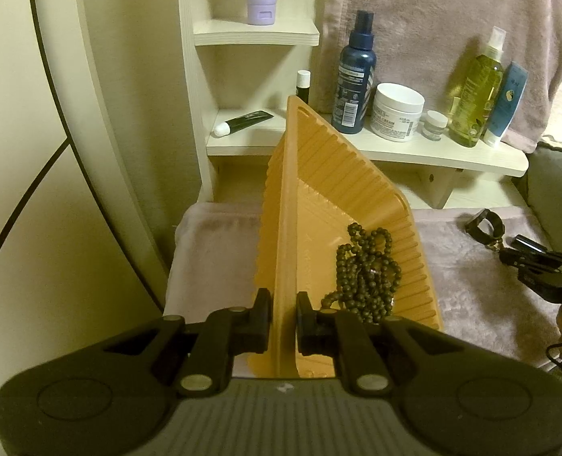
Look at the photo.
From where the picture was taken, the point at [252, 235] is about 366 mm away.
From where the picture was taken, the point at [408, 282] is about 298 mm away.
From where the picture was taken, the point at [184, 379] is about 61 mm away.
From where the picture was taken, the point at [195, 67] is about 258 mm away.
From where the picture was taken, the point at [378, 375] is about 62 mm away.
From where the picture was taken, the point at [523, 115] is about 355 mm away.
The distance between the lens and the point at [397, 146] is 346 mm.
